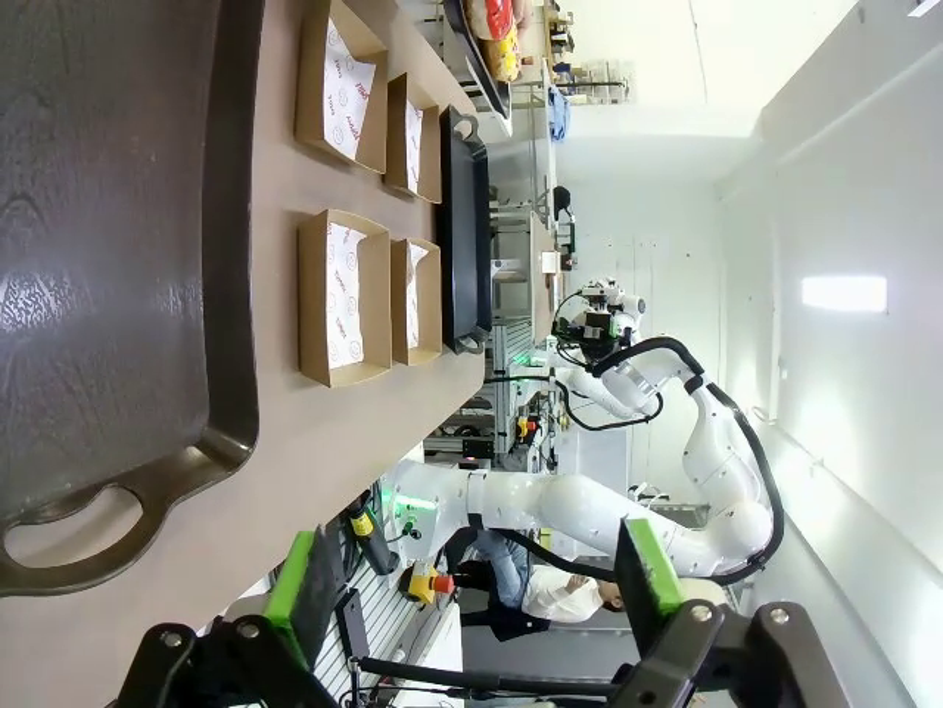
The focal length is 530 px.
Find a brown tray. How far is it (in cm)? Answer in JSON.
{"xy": [128, 95], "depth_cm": 21.7}
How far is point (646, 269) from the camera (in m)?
4.734
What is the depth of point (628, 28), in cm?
413.1
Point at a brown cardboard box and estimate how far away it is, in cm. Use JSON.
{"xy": [313, 232], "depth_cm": 40.9}
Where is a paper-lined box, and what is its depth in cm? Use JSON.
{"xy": [345, 331], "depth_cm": 49.8}
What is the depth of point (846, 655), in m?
2.075
